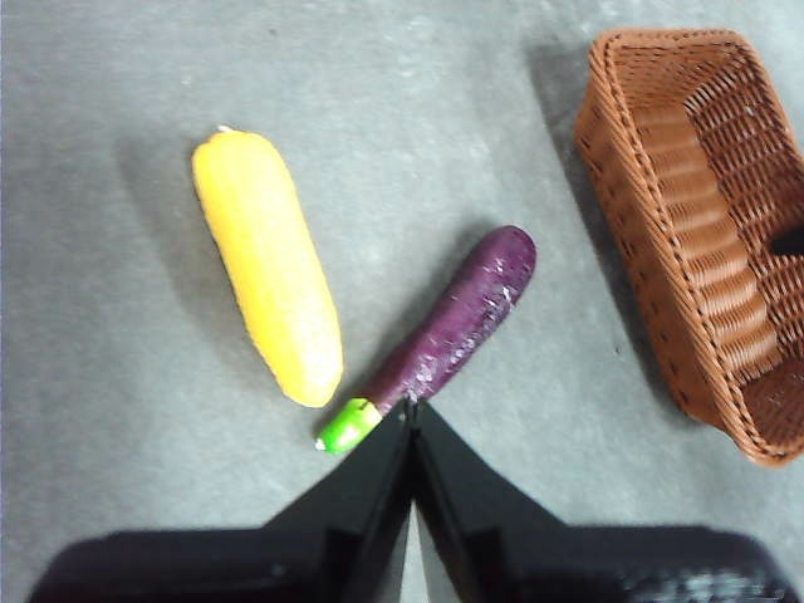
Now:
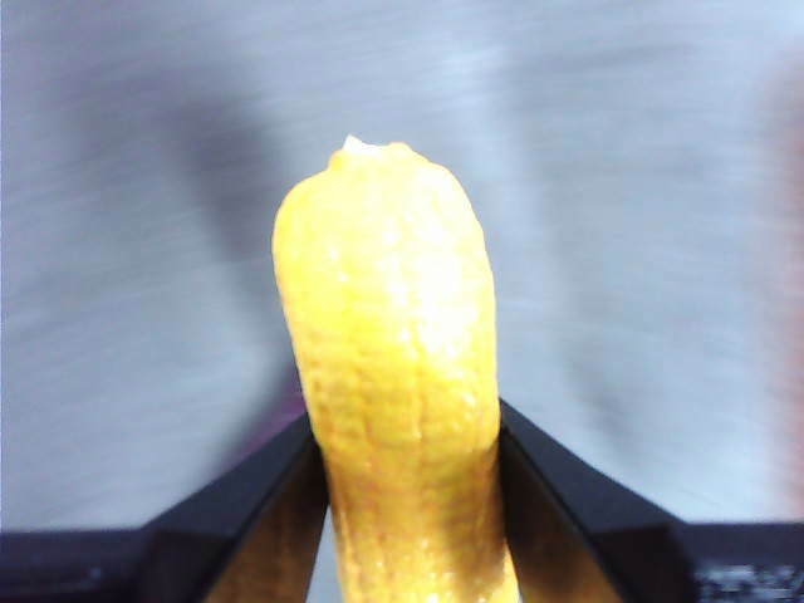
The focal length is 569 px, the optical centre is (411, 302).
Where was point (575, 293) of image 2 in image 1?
hidden
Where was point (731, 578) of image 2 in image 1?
on the gripper
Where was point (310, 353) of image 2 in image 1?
moved
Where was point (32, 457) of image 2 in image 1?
[198, 299]
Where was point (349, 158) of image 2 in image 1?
moved
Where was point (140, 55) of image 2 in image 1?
out of view
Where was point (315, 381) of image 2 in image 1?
moved
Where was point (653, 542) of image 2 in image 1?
on the gripper
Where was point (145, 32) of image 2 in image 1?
out of view
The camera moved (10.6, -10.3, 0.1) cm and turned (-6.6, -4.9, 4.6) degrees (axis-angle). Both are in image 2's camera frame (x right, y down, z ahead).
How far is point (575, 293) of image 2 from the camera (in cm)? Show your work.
Match in image 1: hidden, so can't triangulate
Depth ≈ 40.7 cm
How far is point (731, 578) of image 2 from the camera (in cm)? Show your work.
Match in image 1: it moves with the camera, so can't triangulate
Depth ≈ 6.0 cm
